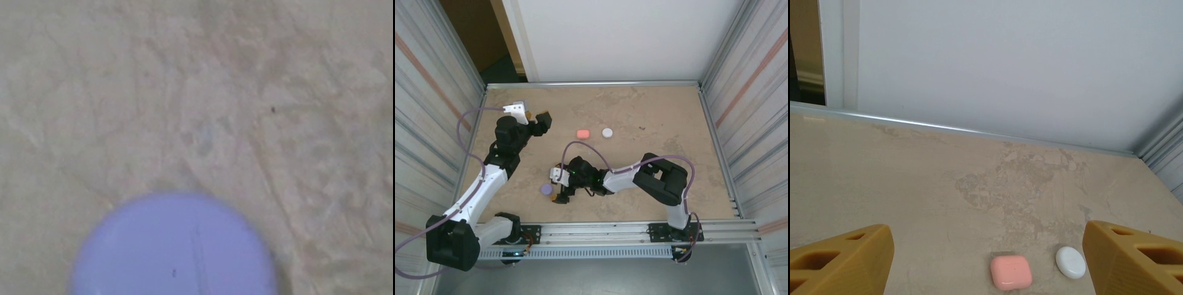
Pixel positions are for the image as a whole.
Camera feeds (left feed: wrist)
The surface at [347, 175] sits 7 inches from the camera.
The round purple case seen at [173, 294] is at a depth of 5 inches.
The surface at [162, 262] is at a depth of 5 inches.
